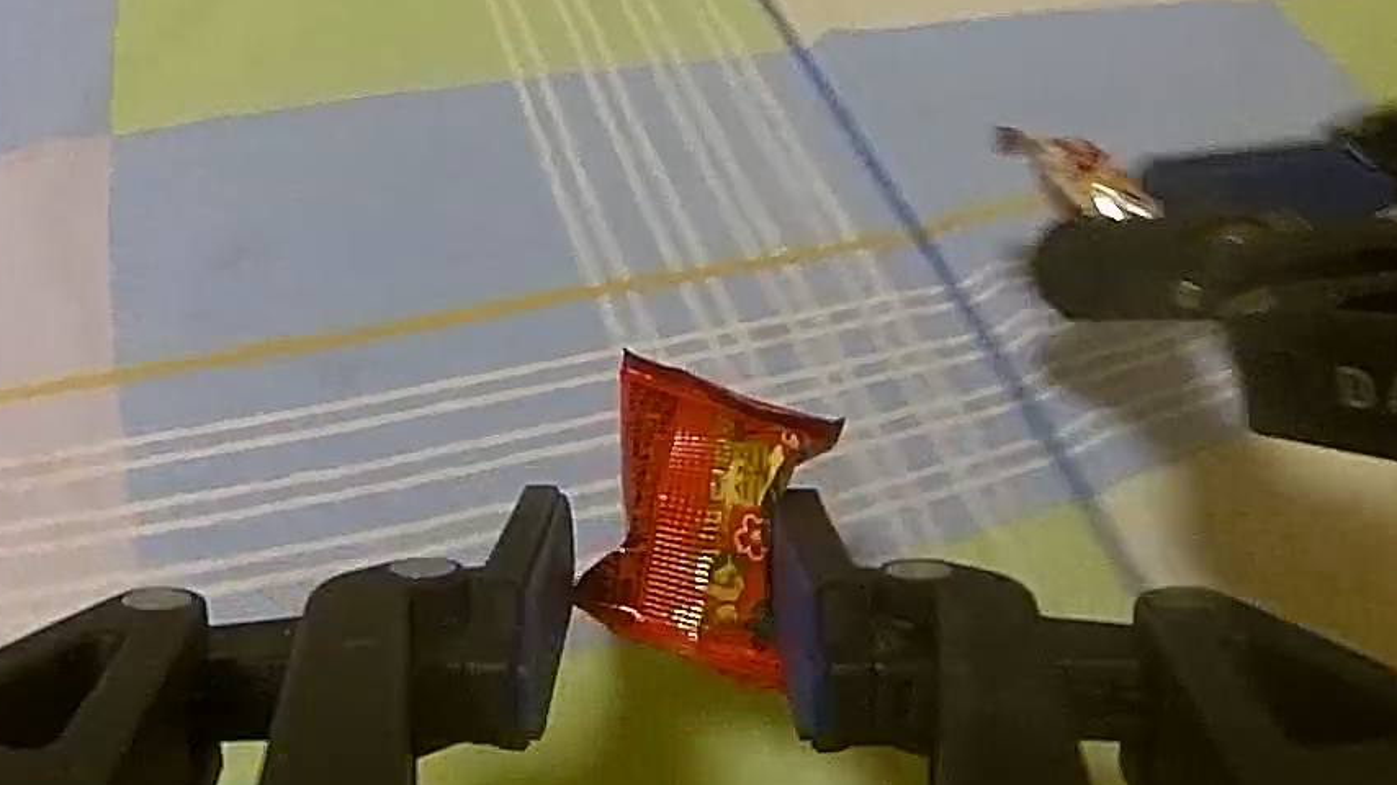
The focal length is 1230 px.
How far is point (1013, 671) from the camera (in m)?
0.084
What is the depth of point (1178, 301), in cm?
17.8
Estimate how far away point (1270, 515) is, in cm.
23.3
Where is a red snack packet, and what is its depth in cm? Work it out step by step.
Position in the image: (712, 457)
Endpoints: (671, 650), (732, 394)
Span in the image = sqrt((732 - 671)^2 + (650 - 394)^2) = 263 px
Real span ≈ 3.5 cm
Depth = focal length * real span / span in the image = 1230 * 3.5 / 263 = 16.4 cm
